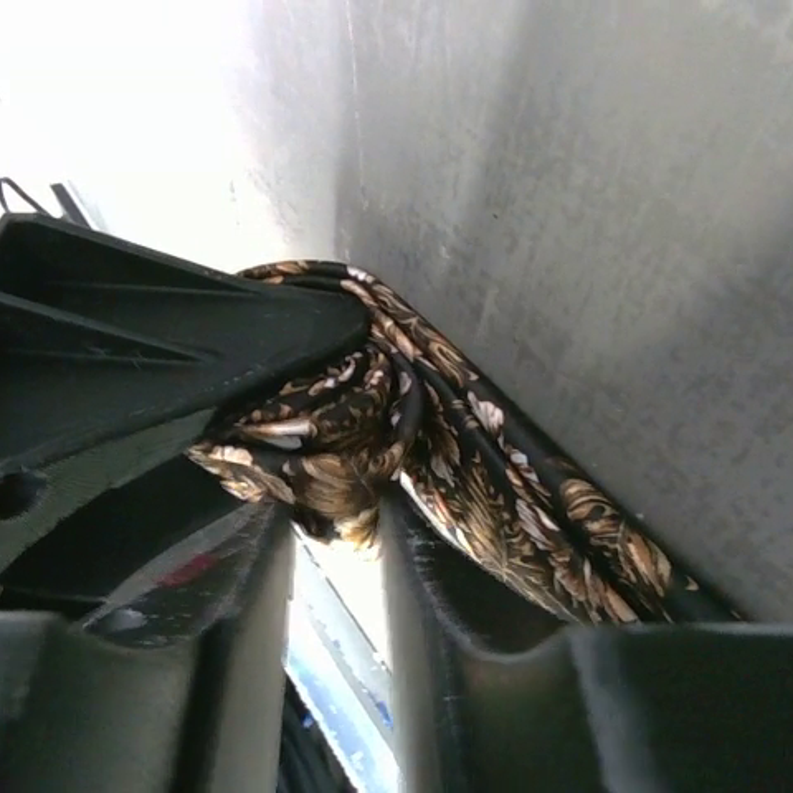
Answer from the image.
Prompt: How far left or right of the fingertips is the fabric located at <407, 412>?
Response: right by 0.6 inches

